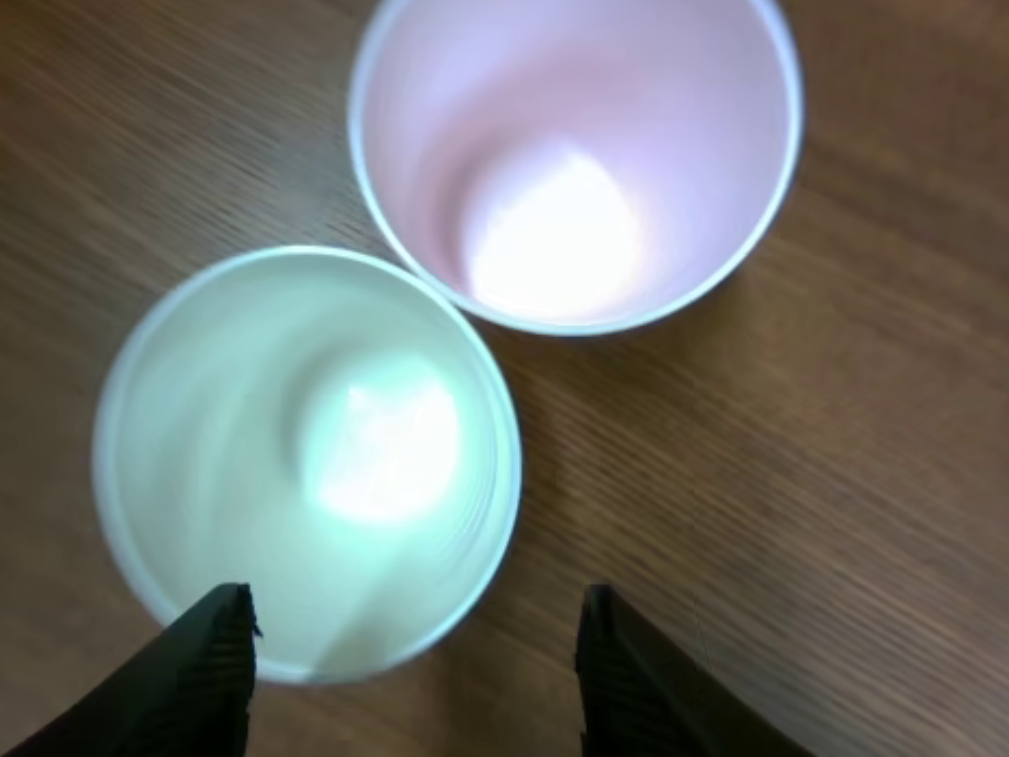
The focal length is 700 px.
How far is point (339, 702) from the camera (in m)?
0.207
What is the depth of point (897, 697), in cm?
19.7
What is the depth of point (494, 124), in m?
0.195
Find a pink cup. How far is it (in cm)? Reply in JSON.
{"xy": [574, 113], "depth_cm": 19.3}
